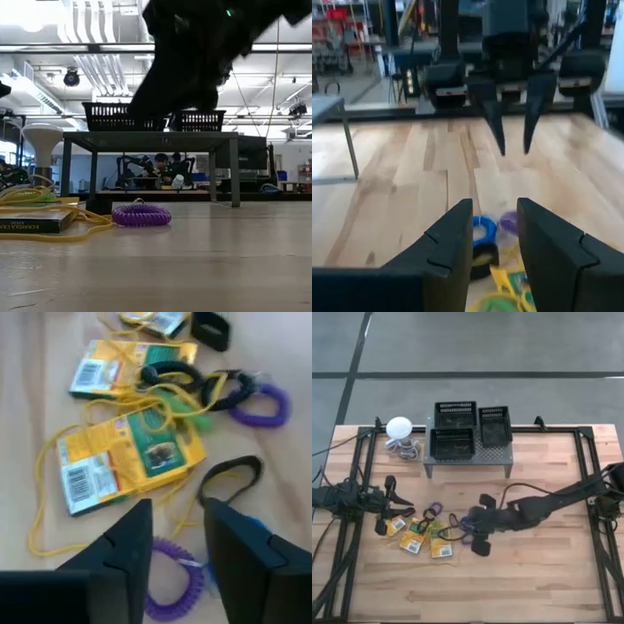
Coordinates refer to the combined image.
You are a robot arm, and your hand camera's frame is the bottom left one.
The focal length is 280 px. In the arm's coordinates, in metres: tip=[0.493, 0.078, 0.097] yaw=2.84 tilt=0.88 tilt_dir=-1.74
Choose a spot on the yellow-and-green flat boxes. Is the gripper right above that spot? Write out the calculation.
Yellow-and-green flat boxes: pixel (124, 461)
Going straight down, the gripper lands at: (195, 560)
Gap right in the image ≈ -0.052 m
Gap up in the image ≈ 0.076 m
Image right, in the arm's axes = (cos(yaw), sin(yaw)) = (cos(2.84), sin(2.84)) = (-0.955, 0.297)
Image up, in the arm's axes = (-sin(yaw), cos(yaw)) = (-0.297, -0.955)
Move = gap right · image right + gap up · image up = -0.052 · (-0.955, 0.297) + 0.076 · (-0.297, -0.955) = (0.027, -0.088) m
New position = tip + move = (0.493, 0.078) + (0.027, -0.088) = (0.520, -0.010) m
Length of the move = √(0.027² + (-0.088)²) = 0.092 m
Lined up (within 0.02 m)? 0.092 ≥ 0.02, so no
